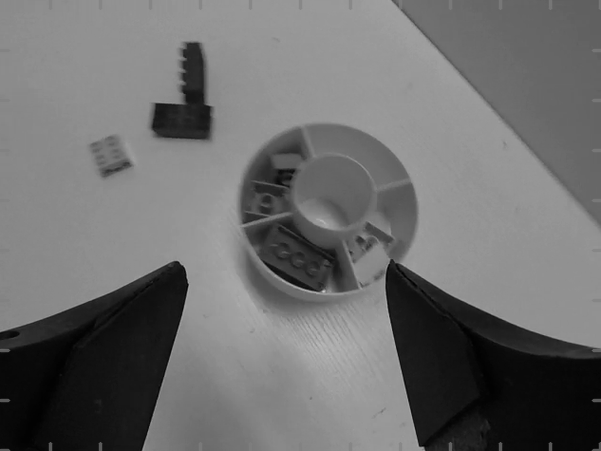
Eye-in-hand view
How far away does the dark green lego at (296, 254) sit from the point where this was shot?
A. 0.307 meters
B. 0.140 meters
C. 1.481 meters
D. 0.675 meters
A
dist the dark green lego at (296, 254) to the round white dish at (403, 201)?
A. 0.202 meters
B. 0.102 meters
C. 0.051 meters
B
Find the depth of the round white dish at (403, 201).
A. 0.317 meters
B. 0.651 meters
A
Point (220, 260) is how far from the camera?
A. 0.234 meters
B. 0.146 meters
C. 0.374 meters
C
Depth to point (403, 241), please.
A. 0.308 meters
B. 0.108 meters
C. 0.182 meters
A
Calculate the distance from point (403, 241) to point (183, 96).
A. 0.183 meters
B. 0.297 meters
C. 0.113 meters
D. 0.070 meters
B
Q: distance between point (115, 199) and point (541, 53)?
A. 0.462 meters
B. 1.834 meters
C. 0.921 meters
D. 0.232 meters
A
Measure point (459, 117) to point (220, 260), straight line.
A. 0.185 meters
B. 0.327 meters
B
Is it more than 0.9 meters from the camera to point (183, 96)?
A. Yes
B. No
B
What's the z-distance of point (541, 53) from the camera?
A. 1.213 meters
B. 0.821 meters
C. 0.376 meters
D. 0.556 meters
C
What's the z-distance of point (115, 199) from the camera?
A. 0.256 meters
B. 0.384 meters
B
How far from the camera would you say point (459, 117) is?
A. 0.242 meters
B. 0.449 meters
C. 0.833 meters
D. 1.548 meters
B
